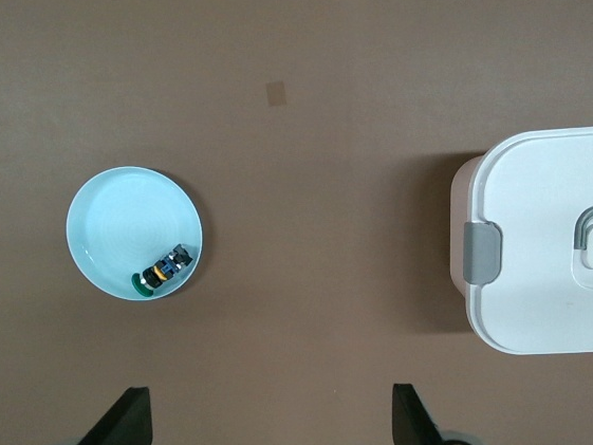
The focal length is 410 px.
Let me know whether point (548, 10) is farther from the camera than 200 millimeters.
yes

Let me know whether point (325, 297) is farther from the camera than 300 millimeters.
yes

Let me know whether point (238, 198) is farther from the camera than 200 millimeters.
yes

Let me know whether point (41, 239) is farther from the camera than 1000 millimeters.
no

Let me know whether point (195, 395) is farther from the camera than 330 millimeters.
yes

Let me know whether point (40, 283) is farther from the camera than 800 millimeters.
no

